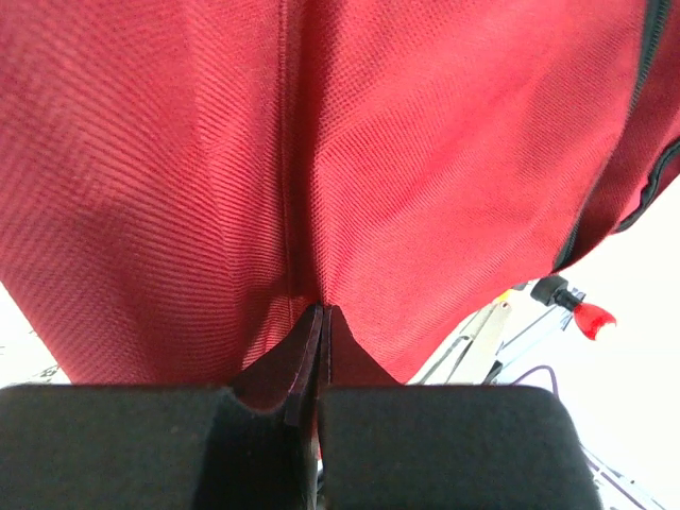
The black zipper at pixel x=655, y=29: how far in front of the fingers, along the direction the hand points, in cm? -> 8.3 centimetres
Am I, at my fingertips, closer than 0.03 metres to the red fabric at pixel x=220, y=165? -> No
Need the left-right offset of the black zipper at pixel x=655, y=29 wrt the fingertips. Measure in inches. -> Right by 4.8 inches
